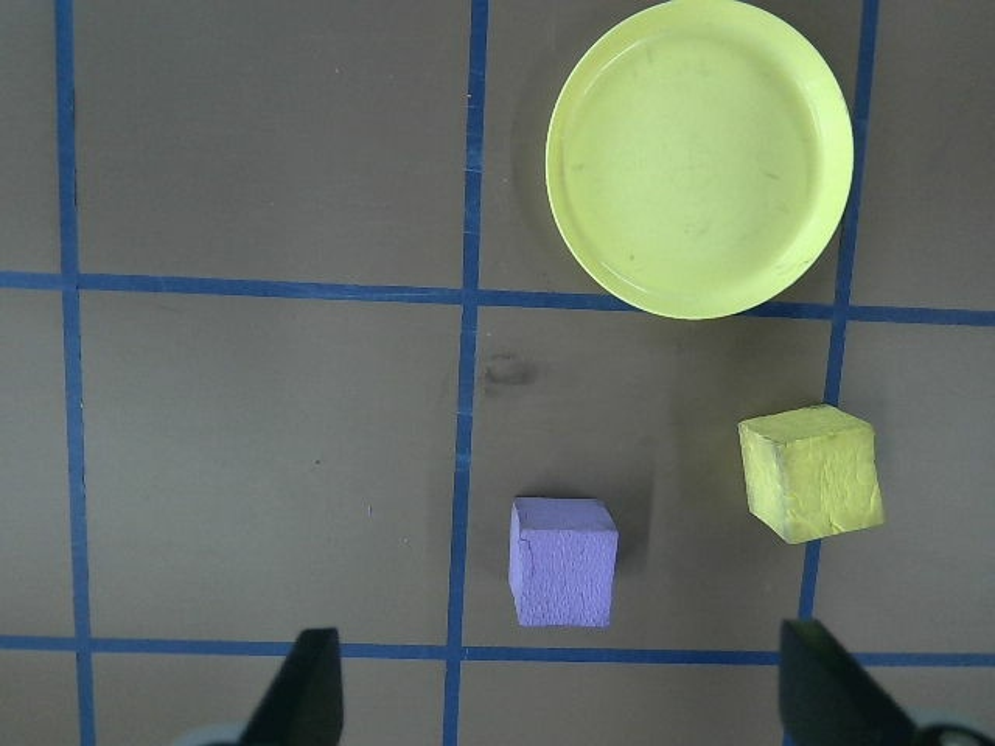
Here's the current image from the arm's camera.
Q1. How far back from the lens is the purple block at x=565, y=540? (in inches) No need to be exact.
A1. ~16 in.

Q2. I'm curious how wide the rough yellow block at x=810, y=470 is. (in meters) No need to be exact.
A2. ~0.07 m.

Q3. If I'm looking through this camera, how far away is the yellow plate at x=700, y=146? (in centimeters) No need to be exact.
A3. ~44 cm.

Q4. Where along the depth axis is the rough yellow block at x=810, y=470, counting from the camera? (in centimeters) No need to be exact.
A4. ~41 cm.

